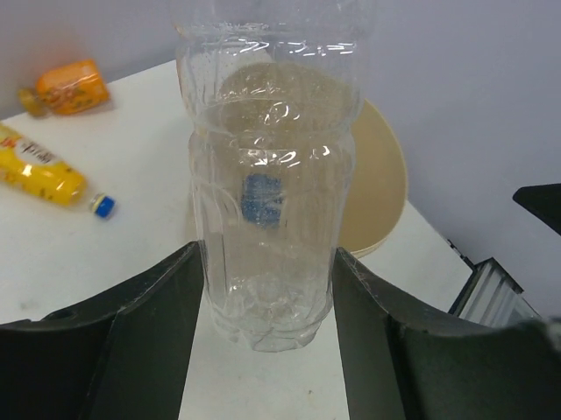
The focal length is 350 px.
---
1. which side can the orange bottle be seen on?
Left
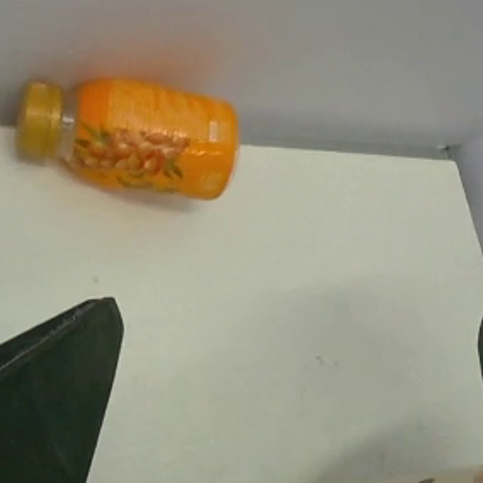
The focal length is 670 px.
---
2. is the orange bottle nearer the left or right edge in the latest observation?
Left
